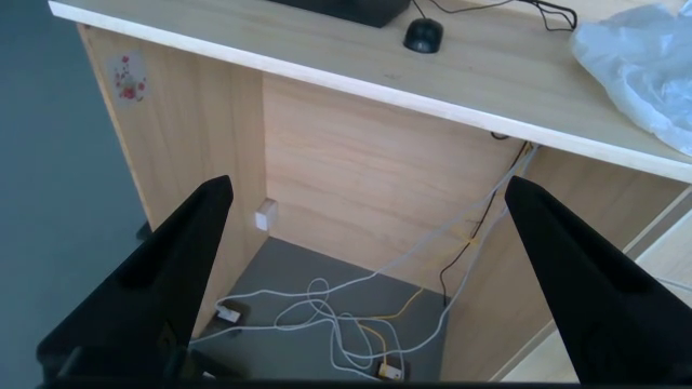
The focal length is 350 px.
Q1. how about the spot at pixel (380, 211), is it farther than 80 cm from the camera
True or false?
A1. true

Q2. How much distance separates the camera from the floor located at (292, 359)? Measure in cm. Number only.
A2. 110

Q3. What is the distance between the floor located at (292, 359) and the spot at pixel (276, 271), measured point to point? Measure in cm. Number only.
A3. 31

